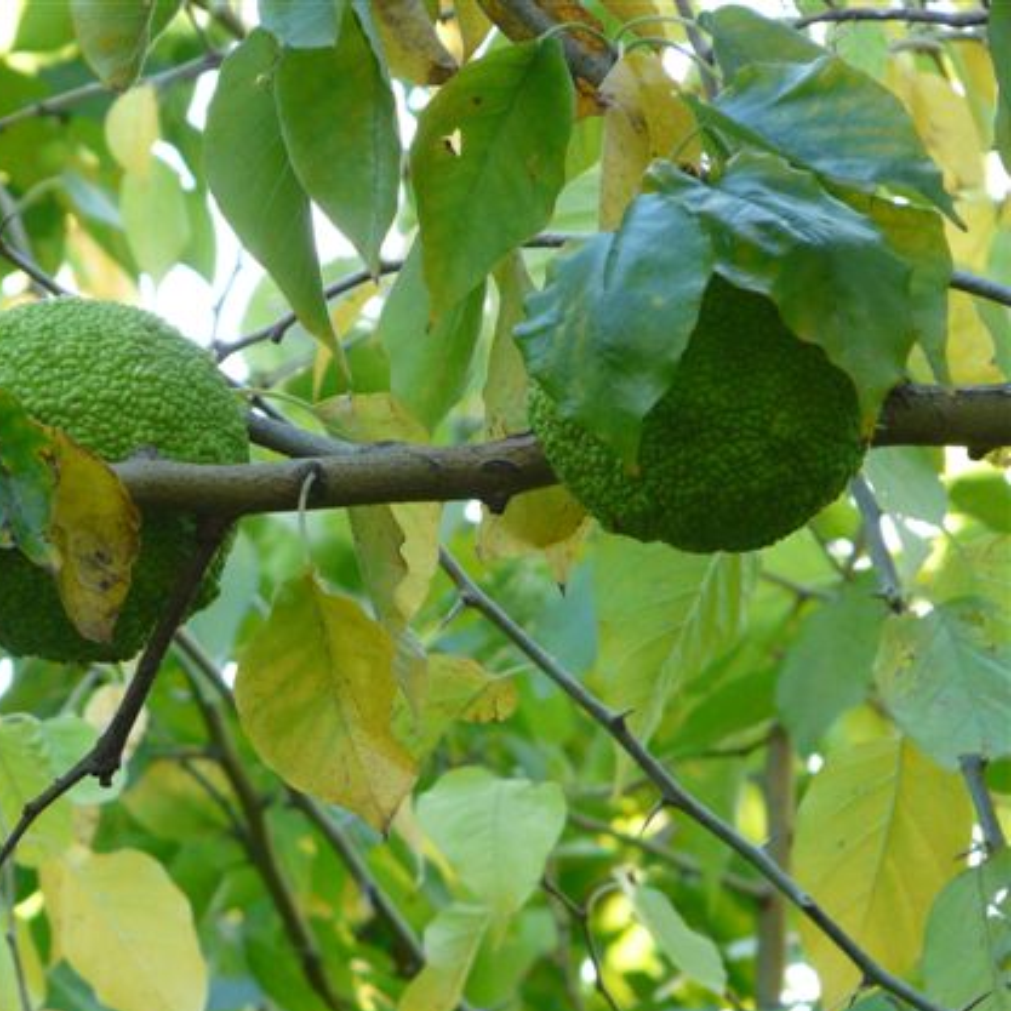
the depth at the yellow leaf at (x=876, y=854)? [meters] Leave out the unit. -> 1.360
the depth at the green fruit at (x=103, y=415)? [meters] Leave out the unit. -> 1.102
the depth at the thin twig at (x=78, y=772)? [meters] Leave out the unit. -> 1.112
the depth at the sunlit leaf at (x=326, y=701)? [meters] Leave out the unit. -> 1.142
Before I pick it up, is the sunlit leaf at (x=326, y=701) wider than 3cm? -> yes
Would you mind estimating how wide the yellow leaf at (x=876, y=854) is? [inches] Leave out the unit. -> 2.5
